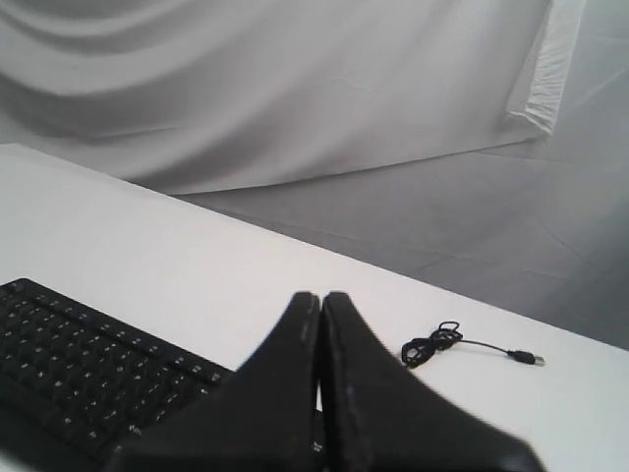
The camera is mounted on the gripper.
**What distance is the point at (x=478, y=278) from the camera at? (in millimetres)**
1184

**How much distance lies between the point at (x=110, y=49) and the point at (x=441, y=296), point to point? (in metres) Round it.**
1.09

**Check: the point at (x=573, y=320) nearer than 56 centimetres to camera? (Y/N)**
N

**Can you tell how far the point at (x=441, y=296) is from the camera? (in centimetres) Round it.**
70

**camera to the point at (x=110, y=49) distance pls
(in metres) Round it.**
1.29

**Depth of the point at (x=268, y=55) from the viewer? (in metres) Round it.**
1.21

